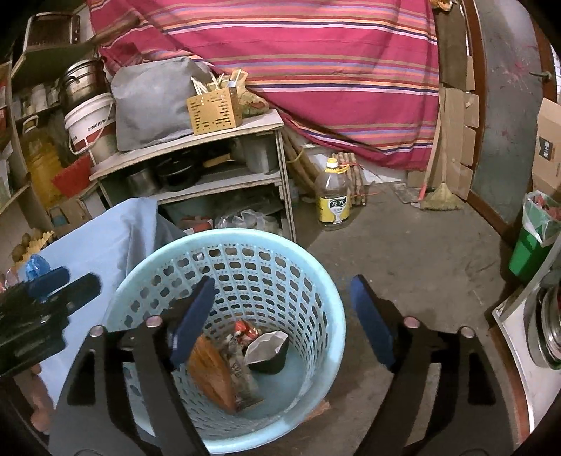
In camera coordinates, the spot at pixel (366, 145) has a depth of 1041 millimeters.
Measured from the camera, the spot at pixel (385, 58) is 735 millimeters away.
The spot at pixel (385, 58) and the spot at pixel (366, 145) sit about 502 millimeters from each other.
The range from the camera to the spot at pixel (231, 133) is 593 millimeters.
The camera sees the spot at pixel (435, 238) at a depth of 878 millimeters.
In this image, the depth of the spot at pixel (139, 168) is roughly 765 millimeters.
